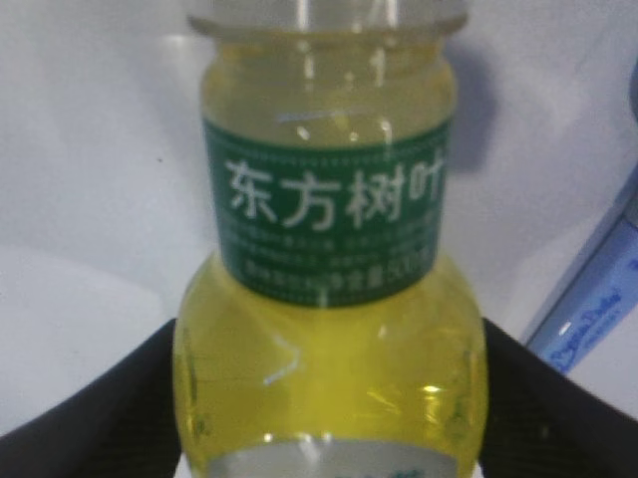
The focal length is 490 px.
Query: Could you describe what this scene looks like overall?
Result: A clear bottle of yellow liquid with a green label bearing white Chinese characters fills the middle of a slightly blurry close-up. Behind it is a plain, pale greyish surface, with a blue object partly visible at the right. Dark shapes, probably the gripper's fingers, show at the lower left and lower right.
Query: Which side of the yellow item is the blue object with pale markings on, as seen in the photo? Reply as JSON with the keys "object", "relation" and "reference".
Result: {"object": "blue object with pale markings", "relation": "to the right of", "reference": "yellow item"}
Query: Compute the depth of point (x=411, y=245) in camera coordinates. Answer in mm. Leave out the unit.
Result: 76
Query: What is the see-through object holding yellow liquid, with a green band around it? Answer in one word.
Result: Bottle
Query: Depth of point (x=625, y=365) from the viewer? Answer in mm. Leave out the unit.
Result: 161
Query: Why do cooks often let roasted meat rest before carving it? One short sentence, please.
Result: Resting helps the meat keep more of its juices when it is cut.
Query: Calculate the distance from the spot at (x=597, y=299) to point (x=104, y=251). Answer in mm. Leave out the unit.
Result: 136
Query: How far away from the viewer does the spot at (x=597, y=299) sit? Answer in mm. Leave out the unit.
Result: 135
